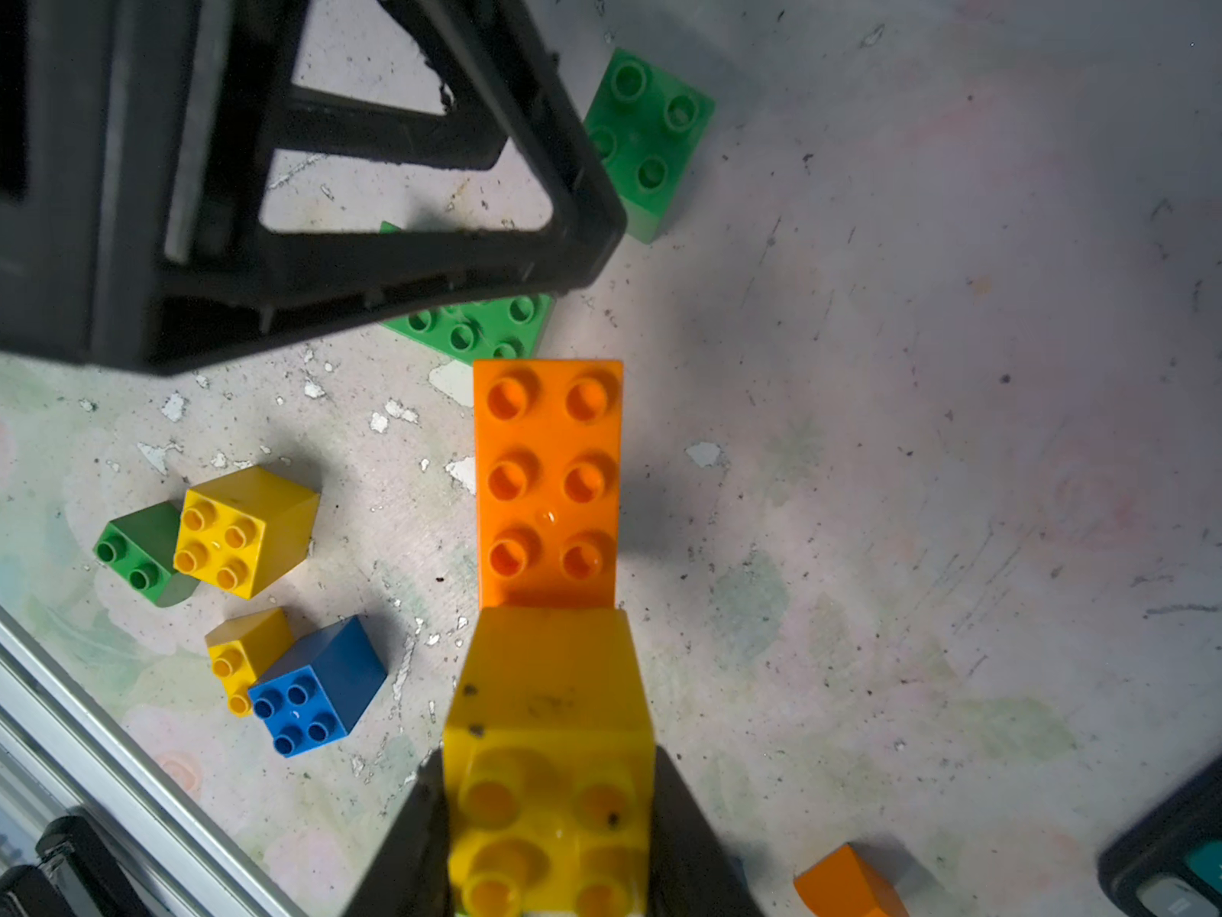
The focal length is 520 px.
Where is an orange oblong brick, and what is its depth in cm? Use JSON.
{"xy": [548, 475], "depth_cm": 10.8}
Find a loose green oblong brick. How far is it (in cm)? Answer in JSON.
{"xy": [476, 330], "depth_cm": 18.3}
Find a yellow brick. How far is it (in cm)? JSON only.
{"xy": [548, 716], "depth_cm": 7.8}
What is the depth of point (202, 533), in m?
0.19
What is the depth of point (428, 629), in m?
0.23
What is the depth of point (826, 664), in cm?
21.8
